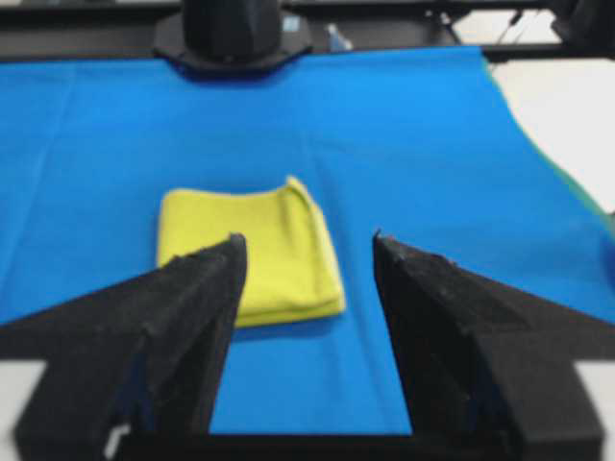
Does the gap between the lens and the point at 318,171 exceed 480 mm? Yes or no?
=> yes
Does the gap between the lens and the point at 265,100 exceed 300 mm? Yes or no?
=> yes
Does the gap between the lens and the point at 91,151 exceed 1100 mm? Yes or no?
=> no
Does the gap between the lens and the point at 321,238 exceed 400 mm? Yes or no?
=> yes
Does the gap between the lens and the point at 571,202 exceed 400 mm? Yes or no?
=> yes
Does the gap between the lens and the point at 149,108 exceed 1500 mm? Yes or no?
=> no
